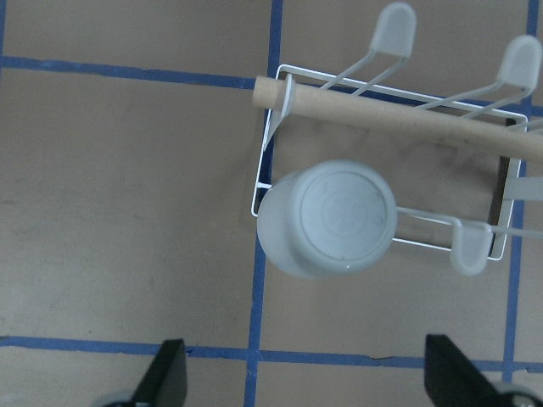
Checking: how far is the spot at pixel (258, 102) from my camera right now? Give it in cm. around 17.6 cm
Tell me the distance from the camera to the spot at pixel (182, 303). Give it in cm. around 34.6 cm
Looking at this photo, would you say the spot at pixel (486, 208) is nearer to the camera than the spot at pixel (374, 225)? nope
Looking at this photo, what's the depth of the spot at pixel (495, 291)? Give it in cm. around 36.2 cm
